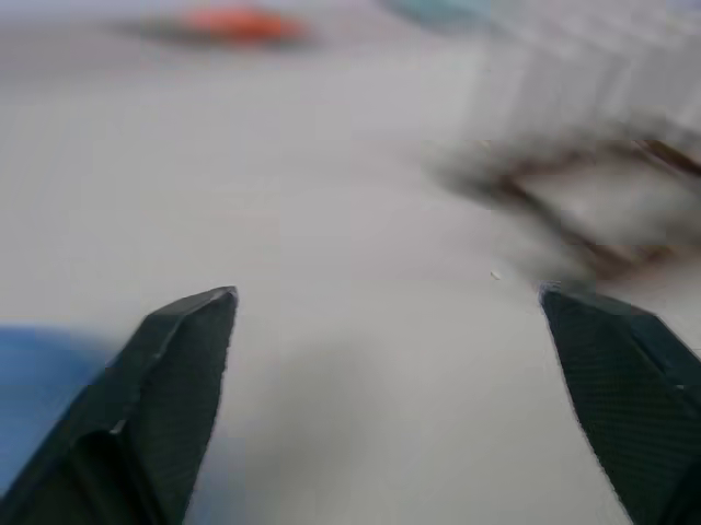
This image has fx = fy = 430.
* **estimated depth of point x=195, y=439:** 7.5 cm
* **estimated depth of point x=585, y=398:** 8.3 cm
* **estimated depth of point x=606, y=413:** 7.6 cm
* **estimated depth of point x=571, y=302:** 8.9 cm
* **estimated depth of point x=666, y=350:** 6.5 cm
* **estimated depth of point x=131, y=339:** 6.9 cm
